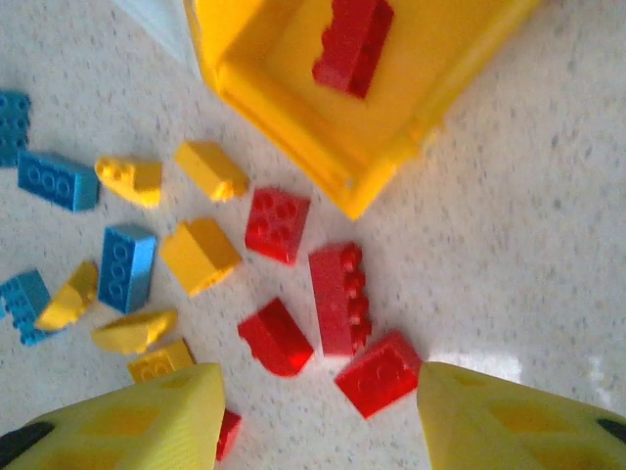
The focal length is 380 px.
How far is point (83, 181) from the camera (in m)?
0.289
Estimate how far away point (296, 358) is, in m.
0.249
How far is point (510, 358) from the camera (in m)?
0.222
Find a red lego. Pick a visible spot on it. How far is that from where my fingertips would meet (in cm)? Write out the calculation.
Where the fingertips would meet: at (320, 381), depth ≈ 9.3 cm
Red lego: at (379, 377), depth ≈ 22.9 cm
Ahead = object depth − fingertip depth = 22.9 − 9.3 = 13.6 cm
Right of the fingertips ≈ 3.7 cm
Down from the fingertips ≈ 4.8 cm
Straight-line distance = √(ahead² + right² + down²) = √(13.6² + 3.7² + 4.8²) = 14.9 cm
